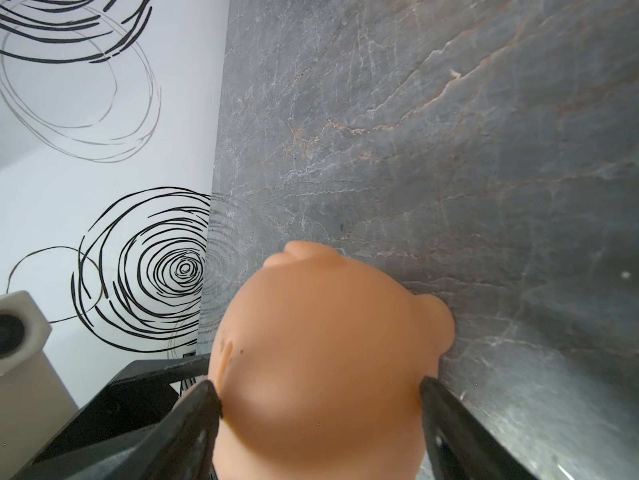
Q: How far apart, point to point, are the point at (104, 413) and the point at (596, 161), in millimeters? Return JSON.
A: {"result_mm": 260}
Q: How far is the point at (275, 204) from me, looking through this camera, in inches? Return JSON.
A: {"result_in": 11.2}
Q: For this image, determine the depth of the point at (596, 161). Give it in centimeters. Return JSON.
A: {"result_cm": 9.7}
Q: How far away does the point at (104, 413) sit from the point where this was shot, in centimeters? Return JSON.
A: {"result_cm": 15.4}
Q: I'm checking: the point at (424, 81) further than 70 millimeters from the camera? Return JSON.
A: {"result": true}
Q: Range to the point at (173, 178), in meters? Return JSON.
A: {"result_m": 0.497}
